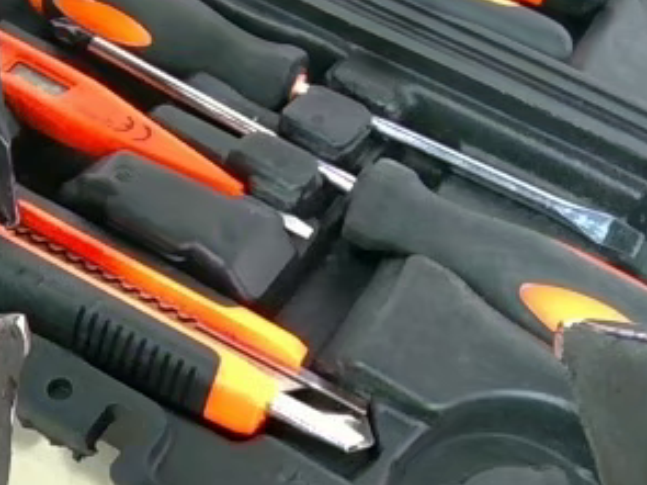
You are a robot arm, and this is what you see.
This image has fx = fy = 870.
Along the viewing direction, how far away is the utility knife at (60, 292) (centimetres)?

17.4 centimetres or so.

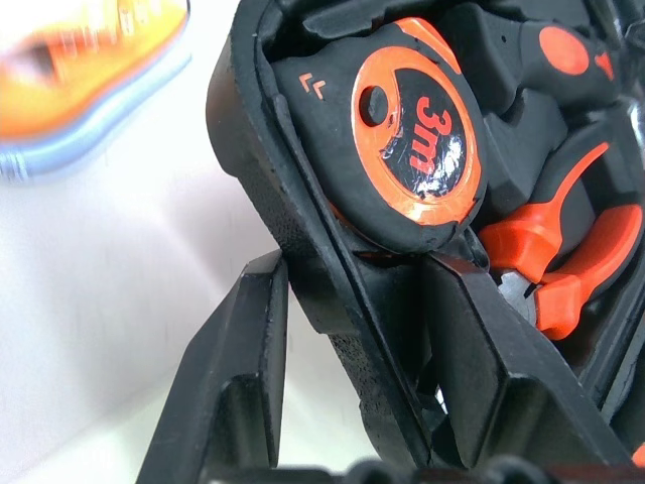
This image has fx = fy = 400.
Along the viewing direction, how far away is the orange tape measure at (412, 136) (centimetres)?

8.8 centimetres or so.

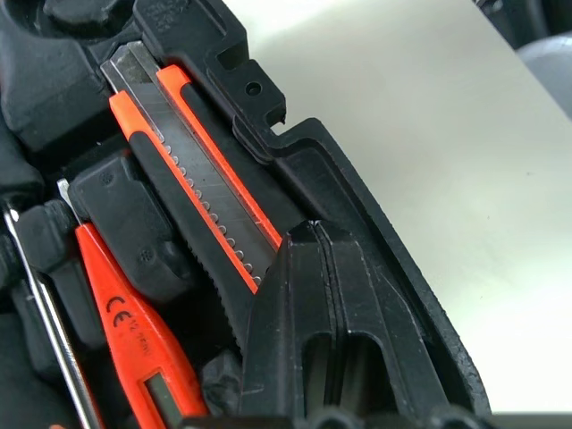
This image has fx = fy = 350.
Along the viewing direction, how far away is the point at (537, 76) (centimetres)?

12.1 centimetres or so.

